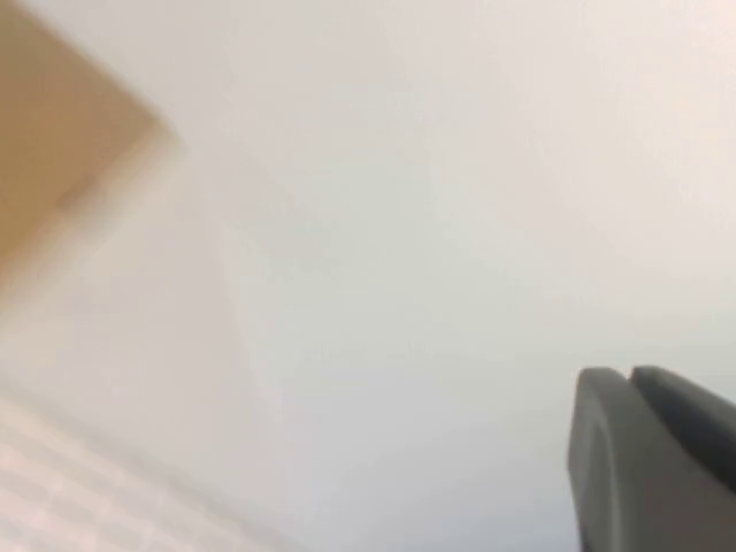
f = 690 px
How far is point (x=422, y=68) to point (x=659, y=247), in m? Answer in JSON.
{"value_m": 0.239}
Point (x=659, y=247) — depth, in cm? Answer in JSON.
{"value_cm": 55.0}
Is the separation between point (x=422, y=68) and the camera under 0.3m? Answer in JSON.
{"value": false}
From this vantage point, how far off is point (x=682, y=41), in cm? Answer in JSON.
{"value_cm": 46.5}
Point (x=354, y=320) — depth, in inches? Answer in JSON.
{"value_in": 22.7}
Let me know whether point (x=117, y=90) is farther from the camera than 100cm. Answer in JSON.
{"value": false}
